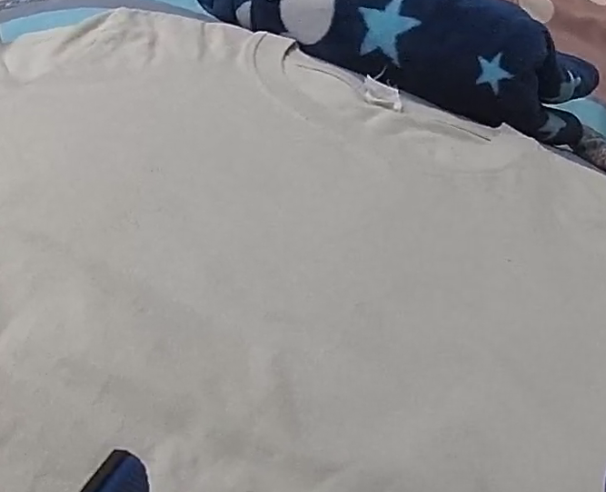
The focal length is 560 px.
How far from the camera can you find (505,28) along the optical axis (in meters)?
0.35

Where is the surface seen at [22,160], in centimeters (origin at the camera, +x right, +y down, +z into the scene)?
(-12.7, -4.0, 22.7)

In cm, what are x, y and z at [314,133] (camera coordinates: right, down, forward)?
(0.5, -5.9, 29.0)

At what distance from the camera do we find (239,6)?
1.595 ft

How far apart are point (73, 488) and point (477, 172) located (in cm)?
25.6

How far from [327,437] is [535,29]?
0.31 meters

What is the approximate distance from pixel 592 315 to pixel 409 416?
11.8cm

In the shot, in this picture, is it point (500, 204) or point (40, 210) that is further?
point (500, 204)

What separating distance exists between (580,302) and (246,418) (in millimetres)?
167

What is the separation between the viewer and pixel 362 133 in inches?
11.83

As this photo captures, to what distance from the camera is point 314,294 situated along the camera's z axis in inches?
8.20

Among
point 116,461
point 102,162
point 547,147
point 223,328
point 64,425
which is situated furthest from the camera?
point 547,147

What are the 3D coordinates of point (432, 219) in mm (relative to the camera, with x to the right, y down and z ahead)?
(61, -13, 258)

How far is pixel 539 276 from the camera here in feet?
0.81

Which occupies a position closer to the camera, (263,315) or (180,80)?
(263,315)

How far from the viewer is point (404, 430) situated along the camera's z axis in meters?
0.17

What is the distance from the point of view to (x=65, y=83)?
27.8 centimetres

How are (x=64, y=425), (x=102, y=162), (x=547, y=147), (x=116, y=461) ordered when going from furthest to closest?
(x=547, y=147) > (x=102, y=162) > (x=64, y=425) > (x=116, y=461)

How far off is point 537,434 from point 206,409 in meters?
0.12

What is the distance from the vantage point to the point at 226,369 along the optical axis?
17.6 centimetres

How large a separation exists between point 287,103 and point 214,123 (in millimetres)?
49

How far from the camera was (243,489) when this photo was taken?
14.7 cm
